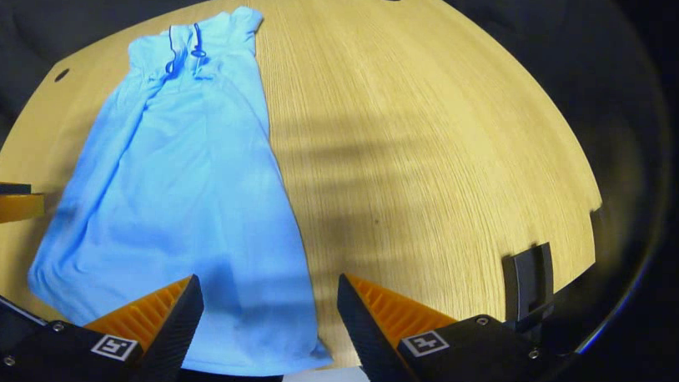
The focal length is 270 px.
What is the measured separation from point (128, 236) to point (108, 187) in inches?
2.86

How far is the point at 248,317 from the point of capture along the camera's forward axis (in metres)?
0.163

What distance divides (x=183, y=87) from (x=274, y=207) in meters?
0.214

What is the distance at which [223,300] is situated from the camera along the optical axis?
0.547ft

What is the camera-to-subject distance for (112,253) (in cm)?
17.0

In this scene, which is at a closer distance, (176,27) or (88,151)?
(88,151)

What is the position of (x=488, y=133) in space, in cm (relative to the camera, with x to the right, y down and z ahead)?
(16.2, -6.1, 24.6)

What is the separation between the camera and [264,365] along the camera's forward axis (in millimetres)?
147

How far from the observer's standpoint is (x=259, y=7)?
0.371 meters

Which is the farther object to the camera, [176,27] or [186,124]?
[176,27]

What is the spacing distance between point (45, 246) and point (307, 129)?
1.072 ft

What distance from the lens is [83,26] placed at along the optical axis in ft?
0.985

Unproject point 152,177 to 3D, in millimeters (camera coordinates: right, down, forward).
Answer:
(-174, -12, 206)

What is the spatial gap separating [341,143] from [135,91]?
0.274 meters

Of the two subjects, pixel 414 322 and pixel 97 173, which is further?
pixel 97 173

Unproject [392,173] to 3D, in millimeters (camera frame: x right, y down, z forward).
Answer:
(45, -16, 223)

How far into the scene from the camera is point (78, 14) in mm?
258

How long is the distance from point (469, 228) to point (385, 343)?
15.0cm

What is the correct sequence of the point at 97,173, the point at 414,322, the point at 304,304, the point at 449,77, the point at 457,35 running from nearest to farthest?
the point at 414,322
the point at 304,304
the point at 97,173
the point at 449,77
the point at 457,35

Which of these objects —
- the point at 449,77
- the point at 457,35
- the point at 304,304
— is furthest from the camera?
the point at 457,35

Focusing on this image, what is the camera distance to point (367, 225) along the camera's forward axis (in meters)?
0.204

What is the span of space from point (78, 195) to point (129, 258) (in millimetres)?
114

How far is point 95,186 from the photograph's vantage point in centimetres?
19.0
